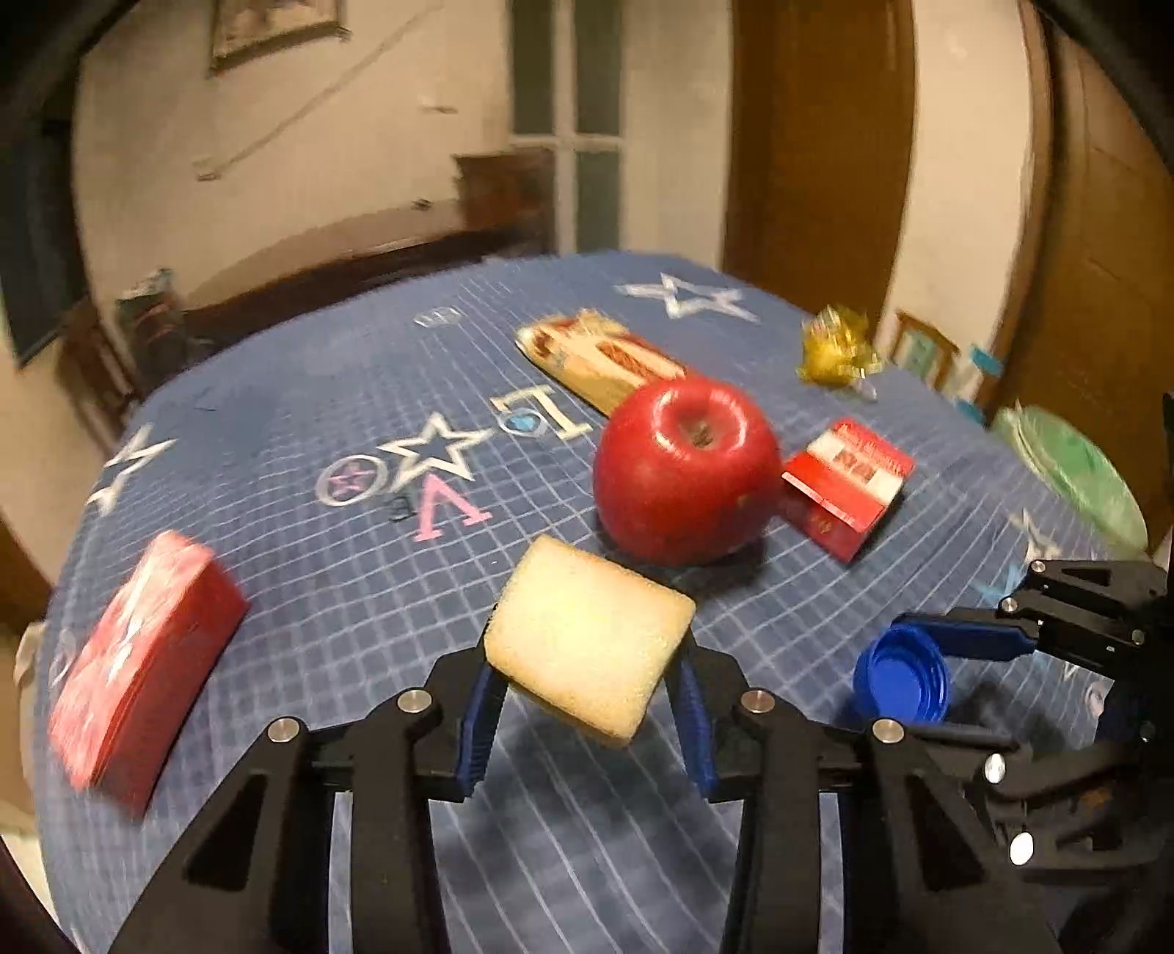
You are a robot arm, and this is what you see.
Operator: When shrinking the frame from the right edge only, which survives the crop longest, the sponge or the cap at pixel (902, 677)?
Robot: The sponge.
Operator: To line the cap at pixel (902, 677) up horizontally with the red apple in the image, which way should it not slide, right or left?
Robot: Right.
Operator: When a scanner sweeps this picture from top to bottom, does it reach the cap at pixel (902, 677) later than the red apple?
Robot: Yes.
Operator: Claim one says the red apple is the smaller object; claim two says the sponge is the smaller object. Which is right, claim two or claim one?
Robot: Claim two.
